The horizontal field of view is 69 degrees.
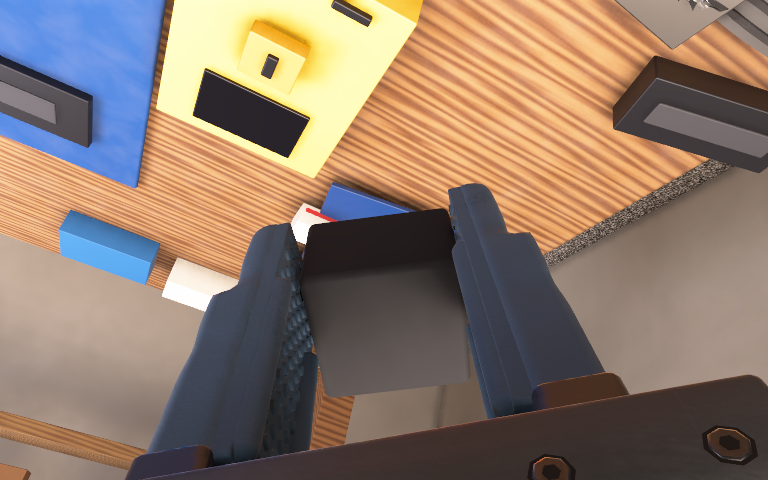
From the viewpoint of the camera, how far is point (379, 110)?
719 mm

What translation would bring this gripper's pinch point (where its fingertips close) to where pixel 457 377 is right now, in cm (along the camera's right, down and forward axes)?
(2.1, 3.4, -0.3)

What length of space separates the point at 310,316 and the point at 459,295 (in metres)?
0.04

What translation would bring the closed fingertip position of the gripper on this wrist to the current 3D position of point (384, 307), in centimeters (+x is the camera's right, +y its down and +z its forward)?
(0.1, 1.4, -1.5)

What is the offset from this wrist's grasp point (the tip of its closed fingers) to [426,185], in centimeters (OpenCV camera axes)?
(6.4, -8.3, 67.8)

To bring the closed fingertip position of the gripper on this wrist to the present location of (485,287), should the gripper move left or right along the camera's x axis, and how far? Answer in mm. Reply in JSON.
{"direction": "right", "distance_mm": 20}

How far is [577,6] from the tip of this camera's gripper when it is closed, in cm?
49.5

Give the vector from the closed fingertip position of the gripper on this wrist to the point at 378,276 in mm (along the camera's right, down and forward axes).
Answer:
(0, 6, -19)

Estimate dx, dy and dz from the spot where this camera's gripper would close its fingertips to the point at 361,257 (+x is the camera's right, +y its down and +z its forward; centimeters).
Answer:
(-0.4, 0.2, -1.4)

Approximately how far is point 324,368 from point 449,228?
49mm

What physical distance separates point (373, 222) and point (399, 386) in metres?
0.04

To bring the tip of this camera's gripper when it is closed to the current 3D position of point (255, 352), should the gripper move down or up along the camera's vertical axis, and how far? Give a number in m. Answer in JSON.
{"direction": "down", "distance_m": 0.018}

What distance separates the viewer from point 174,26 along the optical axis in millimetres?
595

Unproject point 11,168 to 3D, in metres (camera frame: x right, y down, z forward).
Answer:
(-0.678, -0.130, 1.023)

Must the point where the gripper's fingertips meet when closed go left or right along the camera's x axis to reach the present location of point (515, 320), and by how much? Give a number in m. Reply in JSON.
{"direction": "right", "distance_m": 0.023}

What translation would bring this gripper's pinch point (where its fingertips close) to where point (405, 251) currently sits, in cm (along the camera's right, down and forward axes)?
(0.7, 0.0, -1.4)

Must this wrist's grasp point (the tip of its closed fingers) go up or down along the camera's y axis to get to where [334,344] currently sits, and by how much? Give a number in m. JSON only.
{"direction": "down", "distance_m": 0.024}

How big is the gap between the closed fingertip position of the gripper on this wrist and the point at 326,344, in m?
0.03

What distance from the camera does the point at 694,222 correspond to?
173.3cm

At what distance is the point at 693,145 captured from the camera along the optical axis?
2.041ft
